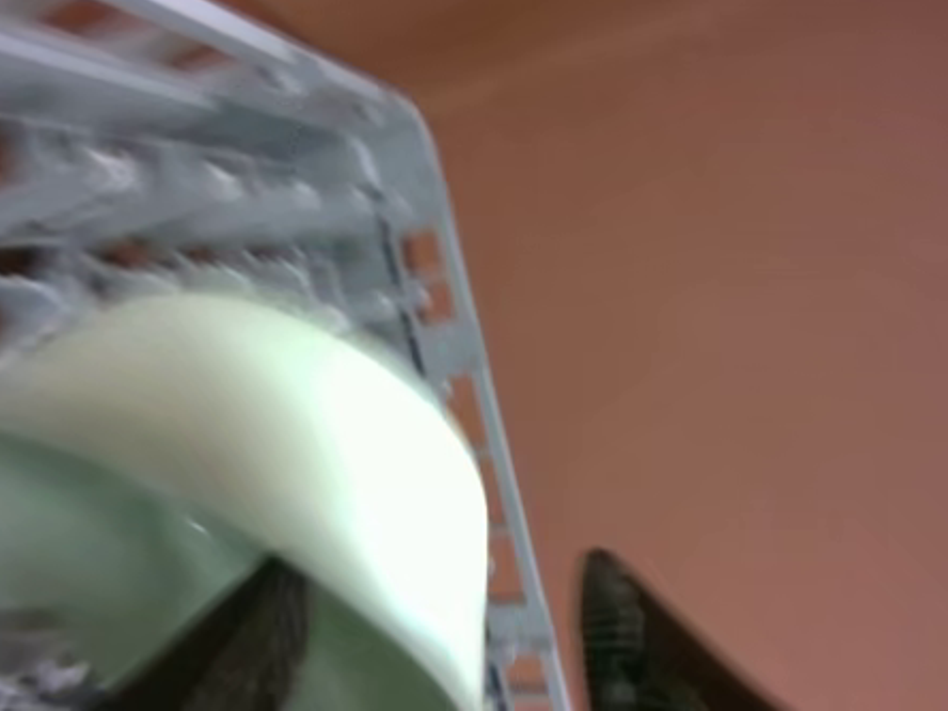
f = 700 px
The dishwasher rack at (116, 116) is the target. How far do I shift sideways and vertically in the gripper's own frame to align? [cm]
left: 12.9, up: 3.3
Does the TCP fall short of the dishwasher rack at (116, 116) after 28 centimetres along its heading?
no
